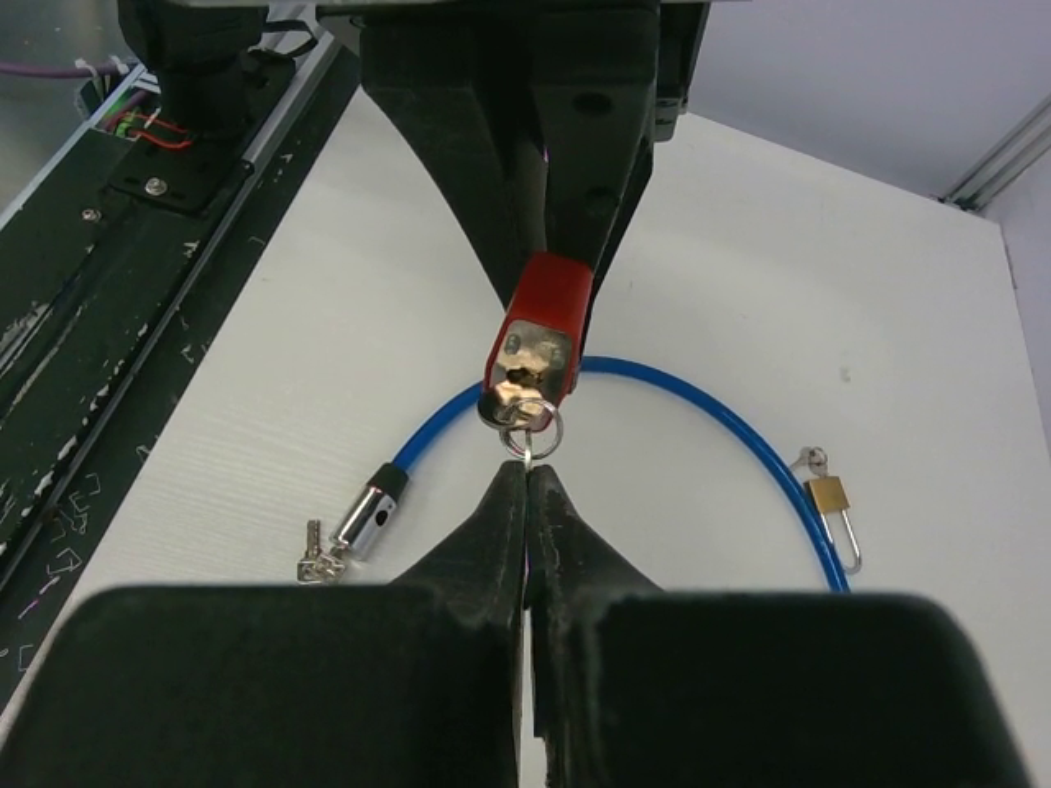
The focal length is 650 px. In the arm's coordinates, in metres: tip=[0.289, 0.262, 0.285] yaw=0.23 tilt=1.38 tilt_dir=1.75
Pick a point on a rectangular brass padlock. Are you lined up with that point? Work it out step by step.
Rectangular brass padlock: pixel (826, 491)
Where the gripper would land if lowered straight down: (426, 647)
Error right in the image ≈ 0.295 m
Error up in the image ≈ 0.119 m
Image right, in the arm's axes = (cos(yaw), sin(yaw)) = (cos(0.23), sin(0.23)) = (0.974, 0.228)
Image up, in the arm's axes = (-sin(yaw), cos(yaw)) = (-0.228, 0.974)
Move = error right · image right + error up · image up = 0.295 · (0.974, 0.228) + 0.119 · (-0.228, 0.974) = (0.260, 0.183) m
New position = tip + move = (0.289, 0.262) + (0.260, 0.183) = (0.549, 0.445) m
Length of the move = √(0.260² + 0.183²) = 0.318 m
Lined up (within 0.02 m)? 0.318 ≥ 0.02, so no
